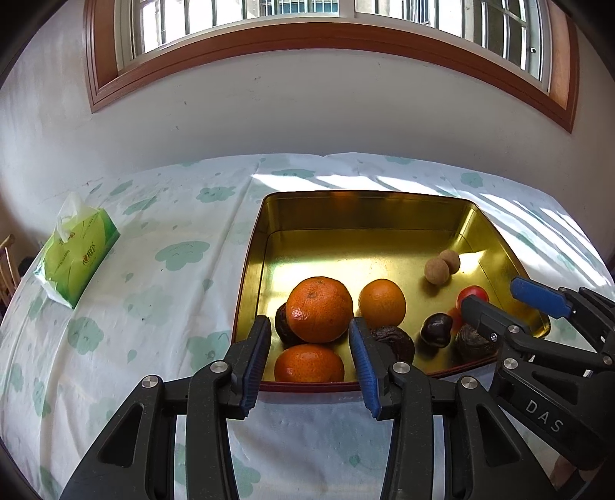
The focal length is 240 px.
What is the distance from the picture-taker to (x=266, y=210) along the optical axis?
224 millimetres

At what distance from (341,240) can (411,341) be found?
13.4 cm

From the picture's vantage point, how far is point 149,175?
40.2cm

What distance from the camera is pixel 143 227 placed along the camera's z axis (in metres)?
0.276

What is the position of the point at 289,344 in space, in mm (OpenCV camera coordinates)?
(-13, 57, 154)

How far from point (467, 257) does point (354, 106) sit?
41.2 centimetres

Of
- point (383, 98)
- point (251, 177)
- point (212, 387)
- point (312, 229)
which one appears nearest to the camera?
point (212, 387)

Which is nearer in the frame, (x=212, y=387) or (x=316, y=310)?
(x=212, y=387)

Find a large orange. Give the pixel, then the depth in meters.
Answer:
(319, 310), 0.132 meters

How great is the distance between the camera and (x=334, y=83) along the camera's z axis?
408 mm

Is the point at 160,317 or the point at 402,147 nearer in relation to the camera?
the point at 160,317

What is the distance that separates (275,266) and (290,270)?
0.052ft

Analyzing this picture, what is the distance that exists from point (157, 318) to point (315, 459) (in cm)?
17.4

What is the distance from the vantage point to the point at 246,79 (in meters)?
0.404

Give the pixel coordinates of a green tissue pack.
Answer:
(79, 258)

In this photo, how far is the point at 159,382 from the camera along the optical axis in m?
0.063

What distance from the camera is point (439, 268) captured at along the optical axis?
191 mm

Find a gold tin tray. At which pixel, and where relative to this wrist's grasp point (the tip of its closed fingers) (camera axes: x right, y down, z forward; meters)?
(369,215), offset (0.065, -0.082, 0.112)

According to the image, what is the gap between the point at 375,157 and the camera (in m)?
0.392

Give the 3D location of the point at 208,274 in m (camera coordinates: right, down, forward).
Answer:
(-0.098, 0.014, 0.216)
